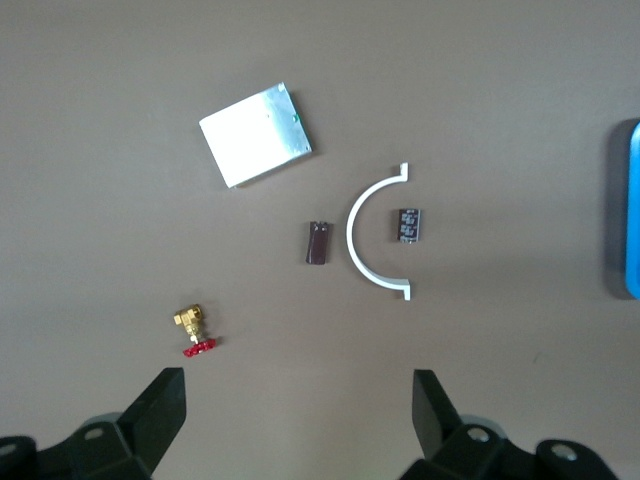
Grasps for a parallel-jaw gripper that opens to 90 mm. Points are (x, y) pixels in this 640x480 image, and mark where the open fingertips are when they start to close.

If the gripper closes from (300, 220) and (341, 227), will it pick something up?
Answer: Yes

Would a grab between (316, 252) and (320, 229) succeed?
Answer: No

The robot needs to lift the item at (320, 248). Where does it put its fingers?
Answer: [[303, 240], [334, 243]]

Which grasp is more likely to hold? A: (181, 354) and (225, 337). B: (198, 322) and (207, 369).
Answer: A

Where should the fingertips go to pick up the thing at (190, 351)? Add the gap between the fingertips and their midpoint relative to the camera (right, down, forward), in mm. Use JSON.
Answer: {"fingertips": [[185, 336], [213, 326]], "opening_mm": 49, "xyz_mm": [-198, 140, 618]}

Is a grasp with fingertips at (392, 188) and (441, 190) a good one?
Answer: No

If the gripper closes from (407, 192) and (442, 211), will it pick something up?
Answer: No

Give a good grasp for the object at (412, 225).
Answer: [[390, 223], [423, 226]]

